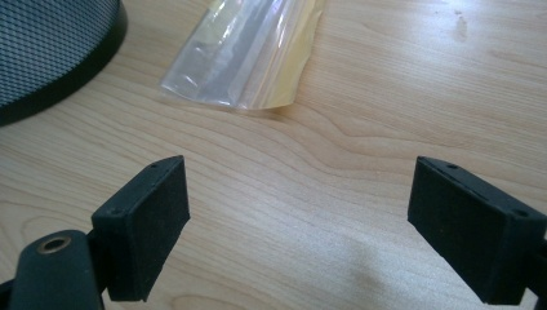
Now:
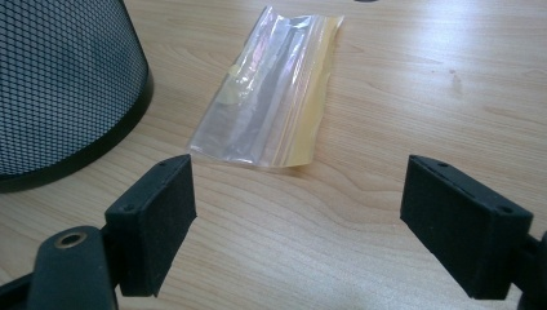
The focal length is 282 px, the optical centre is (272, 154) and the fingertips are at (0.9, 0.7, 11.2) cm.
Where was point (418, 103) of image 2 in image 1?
[416, 46]
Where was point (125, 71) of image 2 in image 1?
[92, 7]
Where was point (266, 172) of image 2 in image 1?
[244, 115]
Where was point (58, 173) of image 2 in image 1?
[19, 113]
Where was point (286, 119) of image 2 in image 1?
[270, 60]
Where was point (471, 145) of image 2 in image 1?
[470, 91]
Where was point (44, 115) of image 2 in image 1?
[0, 50]
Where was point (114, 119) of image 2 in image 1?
[78, 57]
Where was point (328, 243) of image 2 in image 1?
[305, 189]
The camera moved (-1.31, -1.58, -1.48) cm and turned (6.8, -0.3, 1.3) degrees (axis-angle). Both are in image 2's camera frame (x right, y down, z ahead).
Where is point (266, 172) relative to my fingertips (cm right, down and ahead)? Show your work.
Same point in image 1: (244, 115)
Lens distortion: small
With the camera's turn undone = (244, 115) rotated by (-6.8, 0.3, -1.3) degrees = (245, 149)
Shift in y = 149 - 172 = -23 px
Pixels from centre = 149 - 154 = -5 px
Depth = (focal length · move down - pixels from centre · move ahead) / shift = (282 · (-1.58) - (-5) · (-1.48)) / (-23) = (-445.56 - 7.4) / (-23) = -452.96 / (-23) = 19.7 cm
Right of the camera = (x - centre x) · depth / focal length = (266 - 272) · 19.7 / 282 = -0.4 cm
Down from the camera = (y - centre y) · depth / focal length = (172 - 154) · 19.7 / 282 = 1.3 cm
From the fingertips = (right, down, depth) - fingertips = (-0.4, 1.3, 19.7) - (0.9, 0.7, 11.2) = (-1.3, 0.6, 8.5) cm
Between the fingers? no
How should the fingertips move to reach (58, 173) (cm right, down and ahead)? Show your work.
Same point in image 1: (19, 113)
Lens distortion: small
With the camera's turn undone = (19, 113) rotated by (-6.8, 0.3, -1.3) degrees = (23, 152)
Shift in x = 23 - 58 = -35 px
Pixels from centre = 23 - 272 = -249 px
Depth = (focal length · move right - pixels from centre · move ahead) / shift = (282 · (-1.31) - (-249) · (-1.48)) / (-35) = (-369.42 - 368.52) / (-35) = -737.94 / (-35) = 21.1 cm
Right of the camera ≈ -16.2 cm
Down from the camera ≈ 1.4 cm
From the fingertips = (right, down, depth) - fingertips = (-16.2, 1.4, 21.1) - (0.9, 0.7, 11.2) = (-17.1, 0.7, 9.9) cm
Between the fingers? no
